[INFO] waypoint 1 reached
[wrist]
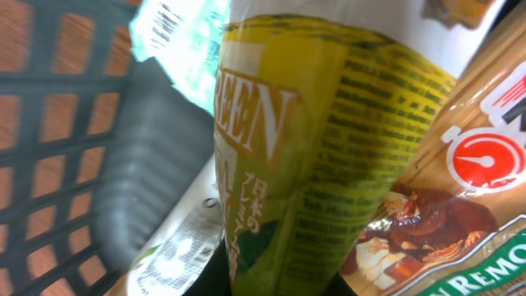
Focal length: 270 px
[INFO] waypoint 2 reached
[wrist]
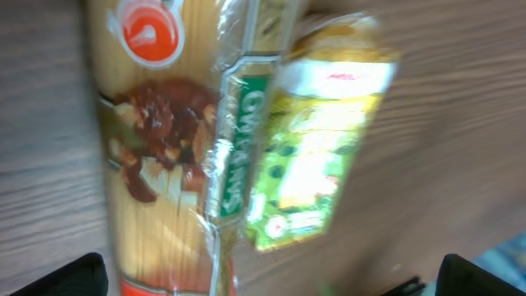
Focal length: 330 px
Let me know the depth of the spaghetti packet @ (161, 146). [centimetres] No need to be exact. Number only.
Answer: 12
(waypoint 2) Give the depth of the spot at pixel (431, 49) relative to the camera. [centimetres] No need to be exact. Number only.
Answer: 22
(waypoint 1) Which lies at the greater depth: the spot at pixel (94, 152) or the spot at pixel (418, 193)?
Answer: spot at pixel (94, 152)
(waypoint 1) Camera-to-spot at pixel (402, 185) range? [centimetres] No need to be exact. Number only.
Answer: 10
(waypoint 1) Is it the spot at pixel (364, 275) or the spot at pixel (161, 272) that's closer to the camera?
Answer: spot at pixel (364, 275)
